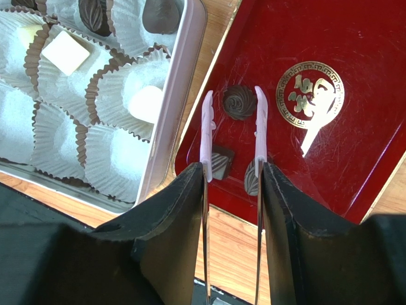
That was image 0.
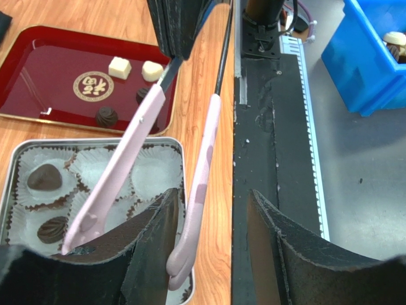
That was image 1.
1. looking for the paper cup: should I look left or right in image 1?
left
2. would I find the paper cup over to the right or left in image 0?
left
